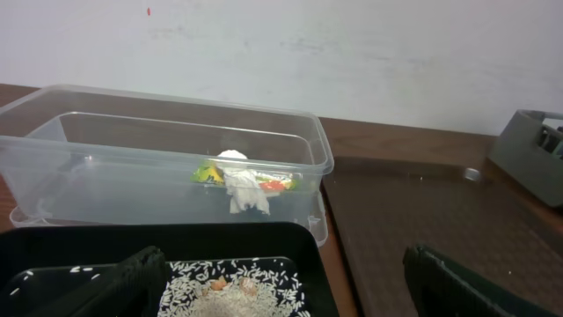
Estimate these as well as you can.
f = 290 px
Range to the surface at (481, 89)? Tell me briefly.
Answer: About 23.8 in.
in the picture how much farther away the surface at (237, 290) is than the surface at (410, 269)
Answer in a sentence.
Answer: I'd say 6.1 in.
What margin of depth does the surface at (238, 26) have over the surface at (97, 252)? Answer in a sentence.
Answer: It's 10.5 in farther away.
